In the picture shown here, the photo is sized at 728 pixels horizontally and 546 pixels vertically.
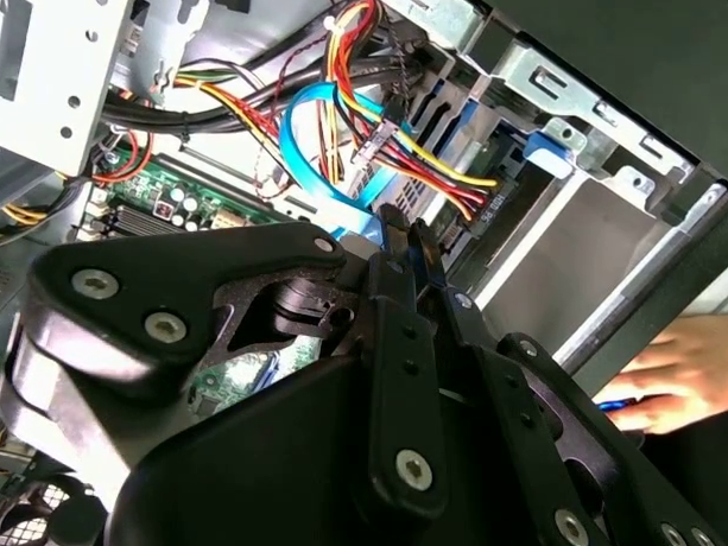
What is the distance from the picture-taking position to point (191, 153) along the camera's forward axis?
301 millimetres

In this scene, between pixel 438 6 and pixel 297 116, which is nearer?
pixel 438 6

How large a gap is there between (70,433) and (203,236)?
0.135 feet

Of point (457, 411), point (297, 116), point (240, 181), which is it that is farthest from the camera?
point (240, 181)

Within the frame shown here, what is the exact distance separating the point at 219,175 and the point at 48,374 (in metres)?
0.26

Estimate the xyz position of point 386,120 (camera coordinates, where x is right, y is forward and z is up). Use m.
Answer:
(0.007, 0.145, 0.047)

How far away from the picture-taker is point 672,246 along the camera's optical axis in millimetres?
176

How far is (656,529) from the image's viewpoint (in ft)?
0.26

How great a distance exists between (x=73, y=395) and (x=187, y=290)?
0.02 m

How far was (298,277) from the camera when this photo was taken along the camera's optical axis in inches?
4.14

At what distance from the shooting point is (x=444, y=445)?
0.07 metres

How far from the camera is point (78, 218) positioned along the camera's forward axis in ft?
1.04

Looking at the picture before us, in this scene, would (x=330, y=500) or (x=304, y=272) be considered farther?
(x=304, y=272)

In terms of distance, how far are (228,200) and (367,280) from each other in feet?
0.72

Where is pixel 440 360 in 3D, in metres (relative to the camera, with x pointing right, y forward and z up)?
(0.018, 0.113, -0.021)

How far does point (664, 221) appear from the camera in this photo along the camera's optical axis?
0.17 meters

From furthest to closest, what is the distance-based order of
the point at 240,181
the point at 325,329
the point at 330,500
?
the point at 240,181
the point at 325,329
the point at 330,500

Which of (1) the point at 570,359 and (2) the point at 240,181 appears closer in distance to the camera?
(1) the point at 570,359

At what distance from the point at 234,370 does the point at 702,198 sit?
0.33 m

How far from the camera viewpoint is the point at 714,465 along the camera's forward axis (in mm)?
555

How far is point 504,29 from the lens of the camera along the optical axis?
132 mm

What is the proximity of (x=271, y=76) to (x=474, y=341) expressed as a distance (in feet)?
0.76

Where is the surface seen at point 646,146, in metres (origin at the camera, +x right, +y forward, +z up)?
(0.094, 0.154, 0.042)
